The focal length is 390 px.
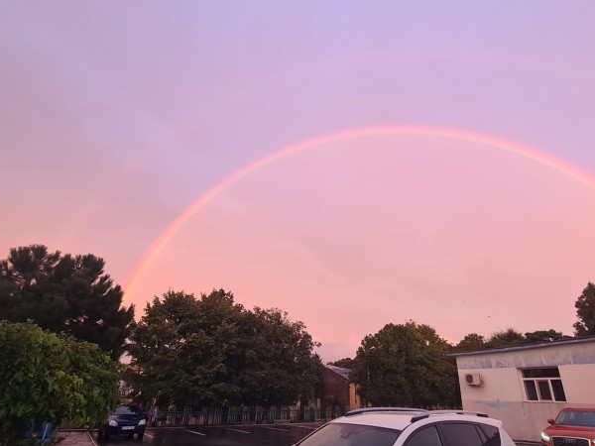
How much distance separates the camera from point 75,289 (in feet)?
80.9

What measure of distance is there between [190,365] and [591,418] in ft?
90.4

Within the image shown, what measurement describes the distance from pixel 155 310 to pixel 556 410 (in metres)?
28.9

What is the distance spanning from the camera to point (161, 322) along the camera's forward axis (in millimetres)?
32673

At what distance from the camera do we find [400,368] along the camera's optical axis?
124ft

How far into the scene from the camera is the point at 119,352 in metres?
26.2

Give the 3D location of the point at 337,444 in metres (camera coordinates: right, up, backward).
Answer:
(0.48, -2.61, -4.54)

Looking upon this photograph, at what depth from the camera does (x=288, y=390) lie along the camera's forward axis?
3533cm

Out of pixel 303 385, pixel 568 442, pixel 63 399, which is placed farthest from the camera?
pixel 303 385

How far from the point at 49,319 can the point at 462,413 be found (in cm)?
2396

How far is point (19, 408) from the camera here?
631cm

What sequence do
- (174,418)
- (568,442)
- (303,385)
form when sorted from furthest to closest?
1. (303,385)
2. (174,418)
3. (568,442)

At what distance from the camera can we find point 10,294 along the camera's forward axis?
2206 centimetres

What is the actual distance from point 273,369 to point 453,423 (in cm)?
3216

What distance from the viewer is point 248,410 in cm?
3362

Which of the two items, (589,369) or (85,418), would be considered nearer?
(85,418)

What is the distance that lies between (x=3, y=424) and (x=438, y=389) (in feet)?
137

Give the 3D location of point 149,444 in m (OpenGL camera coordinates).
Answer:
(-6.60, -9.93, -17.61)

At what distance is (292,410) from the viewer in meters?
37.4

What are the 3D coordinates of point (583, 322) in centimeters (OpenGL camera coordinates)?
(4359, -1521, -5721)

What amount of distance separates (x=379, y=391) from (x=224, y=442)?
2315 centimetres

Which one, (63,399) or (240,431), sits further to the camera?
(240,431)
